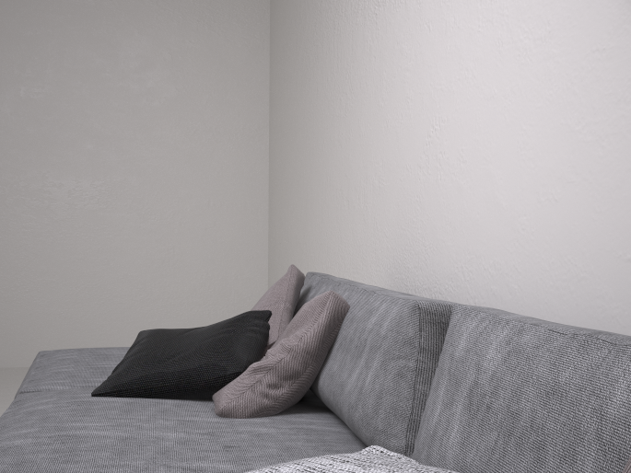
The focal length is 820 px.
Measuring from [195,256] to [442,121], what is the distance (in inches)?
155

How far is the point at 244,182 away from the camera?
6.11 meters

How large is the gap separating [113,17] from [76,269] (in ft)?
5.84

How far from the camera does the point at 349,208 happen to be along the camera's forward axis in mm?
3493

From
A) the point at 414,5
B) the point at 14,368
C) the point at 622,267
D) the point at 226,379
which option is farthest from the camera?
the point at 14,368

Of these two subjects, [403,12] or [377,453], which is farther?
[403,12]

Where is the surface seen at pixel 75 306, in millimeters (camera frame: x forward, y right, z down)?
(5891, -1662, 496)

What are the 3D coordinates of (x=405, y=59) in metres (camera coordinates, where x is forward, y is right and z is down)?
(2.70, 0.30, -0.59)

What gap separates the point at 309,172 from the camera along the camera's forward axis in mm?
4471

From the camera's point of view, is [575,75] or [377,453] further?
[575,75]

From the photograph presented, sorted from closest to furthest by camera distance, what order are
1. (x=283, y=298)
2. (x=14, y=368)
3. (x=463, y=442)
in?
1. (x=463, y=442)
2. (x=283, y=298)
3. (x=14, y=368)

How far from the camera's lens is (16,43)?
584cm

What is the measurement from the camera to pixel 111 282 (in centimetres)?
593

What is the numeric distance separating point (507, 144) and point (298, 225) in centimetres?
295

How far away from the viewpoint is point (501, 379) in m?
1.08

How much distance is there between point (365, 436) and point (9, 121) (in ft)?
16.2

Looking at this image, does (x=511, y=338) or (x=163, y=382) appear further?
(x=163, y=382)

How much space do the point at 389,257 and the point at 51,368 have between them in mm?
1148

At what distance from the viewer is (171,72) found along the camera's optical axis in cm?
603

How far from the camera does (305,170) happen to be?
459cm

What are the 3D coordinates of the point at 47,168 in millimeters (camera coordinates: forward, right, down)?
(5867, -1833, -461)

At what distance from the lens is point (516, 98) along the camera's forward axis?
1.83 metres

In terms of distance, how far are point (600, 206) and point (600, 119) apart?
0.16 m
